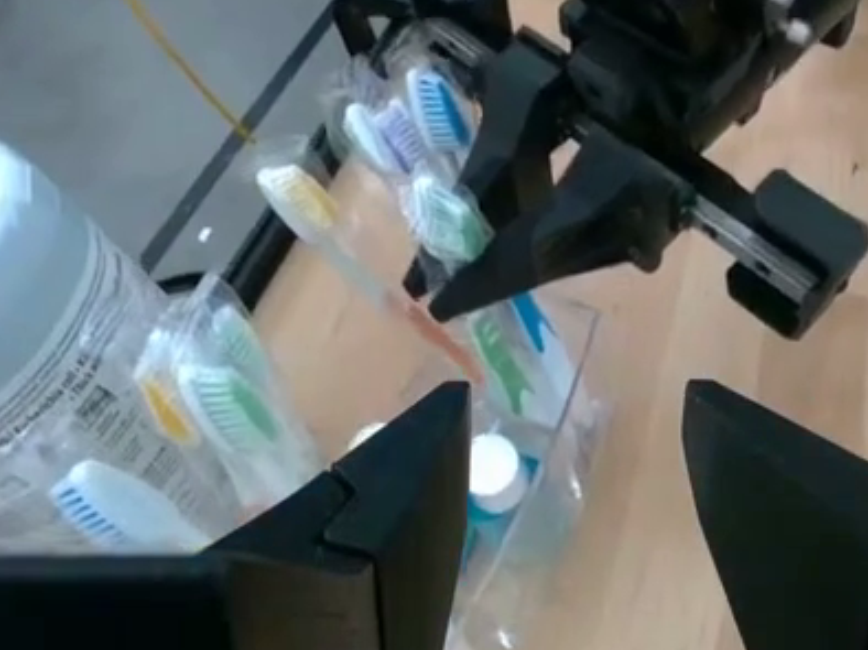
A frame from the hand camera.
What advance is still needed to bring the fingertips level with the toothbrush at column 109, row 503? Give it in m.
~0.051 m
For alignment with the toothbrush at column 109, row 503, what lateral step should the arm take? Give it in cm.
Left 11.0 cm
